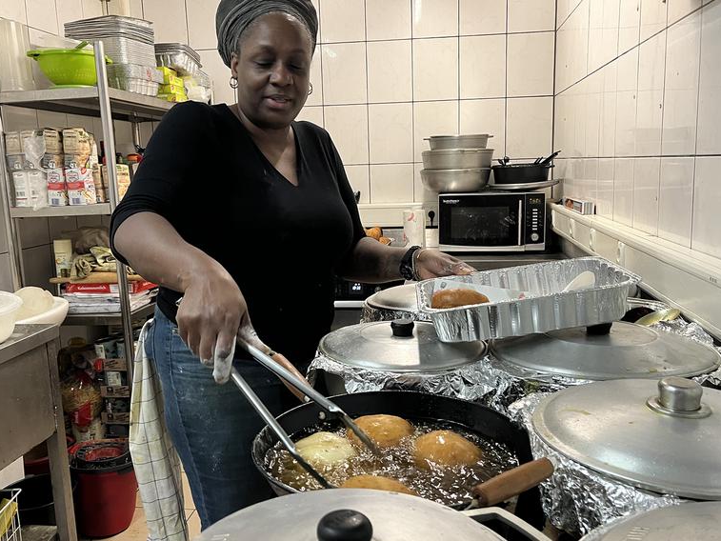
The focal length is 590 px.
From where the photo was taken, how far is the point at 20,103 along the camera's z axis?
7.29 feet

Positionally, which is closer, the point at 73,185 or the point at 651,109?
the point at 651,109

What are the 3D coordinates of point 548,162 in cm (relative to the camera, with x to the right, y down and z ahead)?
(84, -49, 266)

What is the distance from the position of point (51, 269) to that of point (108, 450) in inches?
34.3

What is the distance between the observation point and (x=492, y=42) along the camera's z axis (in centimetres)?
309

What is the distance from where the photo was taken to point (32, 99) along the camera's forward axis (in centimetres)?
214

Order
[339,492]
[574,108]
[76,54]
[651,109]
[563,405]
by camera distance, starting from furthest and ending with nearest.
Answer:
[574,108], [76,54], [651,109], [563,405], [339,492]

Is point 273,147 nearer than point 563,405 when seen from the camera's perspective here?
No

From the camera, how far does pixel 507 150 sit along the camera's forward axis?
10.4ft

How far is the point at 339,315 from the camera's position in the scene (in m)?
2.79

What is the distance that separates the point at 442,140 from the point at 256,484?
1948mm

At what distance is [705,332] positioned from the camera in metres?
1.12

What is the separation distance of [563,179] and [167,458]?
2.24 m

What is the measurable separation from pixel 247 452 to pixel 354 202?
72 cm

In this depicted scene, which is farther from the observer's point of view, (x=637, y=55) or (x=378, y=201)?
(x=378, y=201)

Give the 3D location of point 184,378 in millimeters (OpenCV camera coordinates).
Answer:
(-364, 223, 1210)

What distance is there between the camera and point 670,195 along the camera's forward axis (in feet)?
4.76

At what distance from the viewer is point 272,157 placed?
1305 millimetres

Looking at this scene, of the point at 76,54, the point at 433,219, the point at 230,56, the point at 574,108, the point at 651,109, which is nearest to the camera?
the point at 230,56

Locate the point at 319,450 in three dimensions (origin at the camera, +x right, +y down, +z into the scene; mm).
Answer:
(-57, 250, 814)

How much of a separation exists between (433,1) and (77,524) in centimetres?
290

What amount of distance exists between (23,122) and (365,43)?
5.66ft

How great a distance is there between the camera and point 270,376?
1.24 m
